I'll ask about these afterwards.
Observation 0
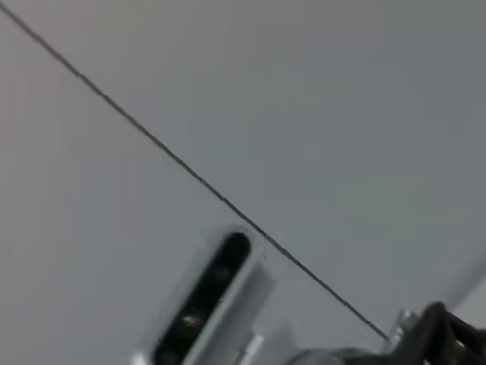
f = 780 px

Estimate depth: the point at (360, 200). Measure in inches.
32.4
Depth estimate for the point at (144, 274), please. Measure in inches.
32.0
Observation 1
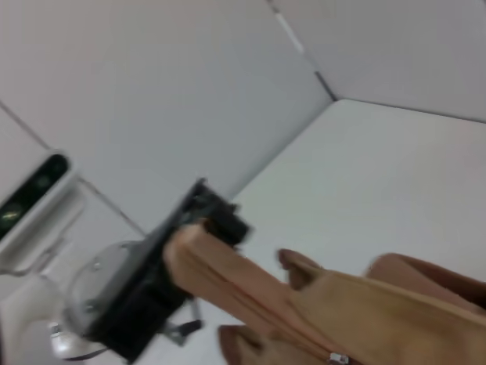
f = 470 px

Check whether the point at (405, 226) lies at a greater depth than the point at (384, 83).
Nope
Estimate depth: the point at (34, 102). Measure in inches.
26.6
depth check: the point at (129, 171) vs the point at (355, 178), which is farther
point at (129, 171)
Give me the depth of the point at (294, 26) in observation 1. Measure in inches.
30.8
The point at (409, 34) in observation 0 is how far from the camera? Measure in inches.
31.7
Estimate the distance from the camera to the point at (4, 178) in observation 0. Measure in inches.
30.9
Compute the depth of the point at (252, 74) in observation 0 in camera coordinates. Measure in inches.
31.3
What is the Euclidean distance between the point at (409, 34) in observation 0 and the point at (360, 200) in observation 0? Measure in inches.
7.1
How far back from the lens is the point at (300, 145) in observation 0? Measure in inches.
31.9
